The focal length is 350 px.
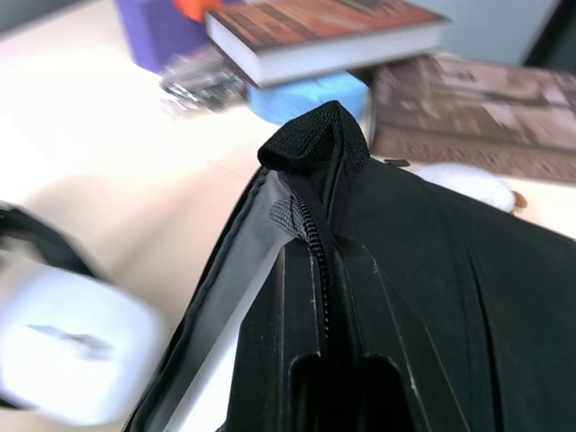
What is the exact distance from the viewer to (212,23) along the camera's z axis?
1.480 feet

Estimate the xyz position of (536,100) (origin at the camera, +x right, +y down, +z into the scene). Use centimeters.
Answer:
(30.3, -13.8, 42.2)

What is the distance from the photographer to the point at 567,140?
14.47 inches

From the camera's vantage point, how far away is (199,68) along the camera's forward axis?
1.553ft

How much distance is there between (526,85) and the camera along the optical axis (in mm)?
445

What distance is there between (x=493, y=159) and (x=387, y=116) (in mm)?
124

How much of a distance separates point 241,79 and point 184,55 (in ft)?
0.40

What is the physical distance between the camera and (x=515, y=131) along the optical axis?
1.232ft

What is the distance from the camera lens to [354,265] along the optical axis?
73 mm

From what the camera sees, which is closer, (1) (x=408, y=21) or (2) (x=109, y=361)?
(2) (x=109, y=361)

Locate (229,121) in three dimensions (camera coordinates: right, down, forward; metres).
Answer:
(-0.069, -0.109, 0.419)

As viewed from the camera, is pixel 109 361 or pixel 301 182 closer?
pixel 301 182

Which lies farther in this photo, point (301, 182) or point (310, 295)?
point (301, 182)

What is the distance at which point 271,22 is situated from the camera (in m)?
0.43

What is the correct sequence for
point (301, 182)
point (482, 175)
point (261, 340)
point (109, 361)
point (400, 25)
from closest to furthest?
1. point (261, 340)
2. point (301, 182)
3. point (109, 361)
4. point (482, 175)
5. point (400, 25)

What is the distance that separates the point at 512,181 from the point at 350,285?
382 mm

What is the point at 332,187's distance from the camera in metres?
0.10

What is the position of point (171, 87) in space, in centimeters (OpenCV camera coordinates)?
(-14.3, -15.7, 43.7)

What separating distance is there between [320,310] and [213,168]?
12.67 inches

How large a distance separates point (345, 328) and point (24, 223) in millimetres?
182

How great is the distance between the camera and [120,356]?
0.14m

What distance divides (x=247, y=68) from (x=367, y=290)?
0.39 meters

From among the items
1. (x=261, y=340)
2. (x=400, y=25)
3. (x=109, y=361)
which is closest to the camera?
(x=261, y=340)
